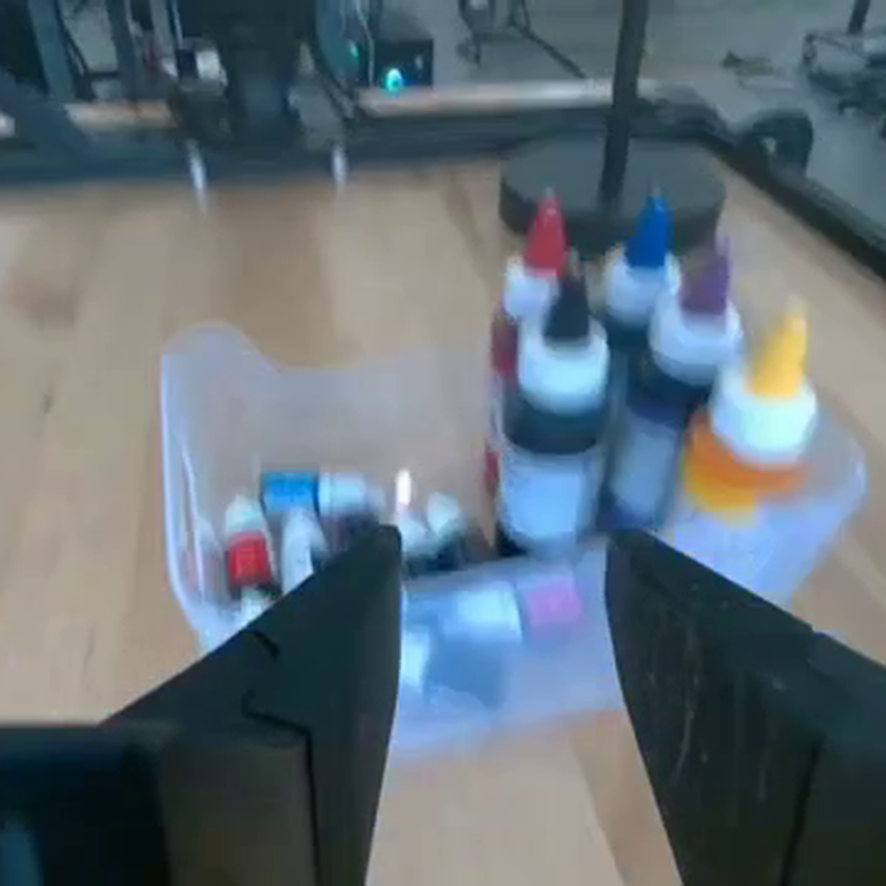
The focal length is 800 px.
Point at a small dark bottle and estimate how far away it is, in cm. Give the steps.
Position in the image: (554, 404)
Edges: (506, 405), (607, 411)
Size in pixels = sqrt((607 - 506)^2 + (411 - 405)^2) = 101 px
Real size: about 3.2 cm
Distance = focal length * real size / size in pixels = 800 * 3.2 / 101 = 25.3 cm
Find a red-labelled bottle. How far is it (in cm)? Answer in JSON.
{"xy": [532, 269], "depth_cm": 27.7}
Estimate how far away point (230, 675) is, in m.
0.065
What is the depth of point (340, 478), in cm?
32.1
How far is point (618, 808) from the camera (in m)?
0.231
